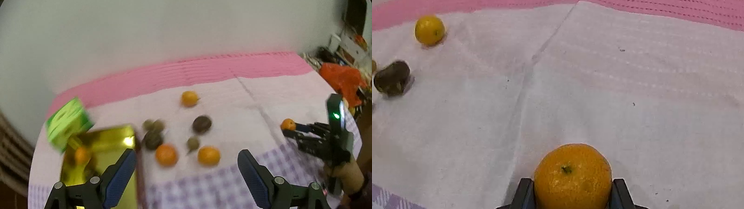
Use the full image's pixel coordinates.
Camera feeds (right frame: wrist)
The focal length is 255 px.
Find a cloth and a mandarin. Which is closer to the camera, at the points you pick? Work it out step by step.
Cloth: at (697, 110), depth ≈ 16.0 cm
Mandarin: at (573, 182), depth ≈ 10.5 cm
Comparison: 10.5 < 16.0
Closer: mandarin
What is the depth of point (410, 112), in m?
0.190
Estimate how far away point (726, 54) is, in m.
0.198
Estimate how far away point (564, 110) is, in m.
0.171
